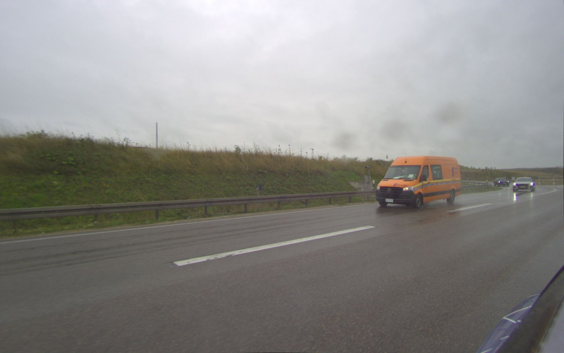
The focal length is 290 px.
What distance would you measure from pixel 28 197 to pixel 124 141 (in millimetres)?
6153

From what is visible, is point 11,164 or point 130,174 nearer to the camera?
point 11,164

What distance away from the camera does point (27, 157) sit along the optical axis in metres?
12.2

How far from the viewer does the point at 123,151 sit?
15.5 metres

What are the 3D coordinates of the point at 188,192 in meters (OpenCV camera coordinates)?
(-4.55, 0.95, 14.72)

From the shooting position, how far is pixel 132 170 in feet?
47.9

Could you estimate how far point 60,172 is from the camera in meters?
12.6

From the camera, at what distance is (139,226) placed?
343 inches

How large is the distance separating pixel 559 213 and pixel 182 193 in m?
16.2

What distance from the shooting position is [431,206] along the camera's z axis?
47.0ft

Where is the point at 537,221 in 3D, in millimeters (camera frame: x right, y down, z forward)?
(8468, 1501, 9533)

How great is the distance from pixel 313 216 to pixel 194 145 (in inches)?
522

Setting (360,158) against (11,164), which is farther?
(360,158)

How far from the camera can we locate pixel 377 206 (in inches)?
562

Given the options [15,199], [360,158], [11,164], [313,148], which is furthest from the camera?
[360,158]

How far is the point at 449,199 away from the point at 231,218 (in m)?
13.0

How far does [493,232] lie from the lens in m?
7.59

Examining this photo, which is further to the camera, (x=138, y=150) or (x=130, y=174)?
(x=138, y=150)

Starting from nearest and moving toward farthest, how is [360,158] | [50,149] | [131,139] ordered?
[50,149] < [131,139] < [360,158]

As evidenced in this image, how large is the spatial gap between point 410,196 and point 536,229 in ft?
18.6

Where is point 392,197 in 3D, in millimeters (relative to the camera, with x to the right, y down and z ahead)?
(5508, 1143, 14042)

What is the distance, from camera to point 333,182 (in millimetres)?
22710

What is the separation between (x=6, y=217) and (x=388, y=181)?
47.7 ft
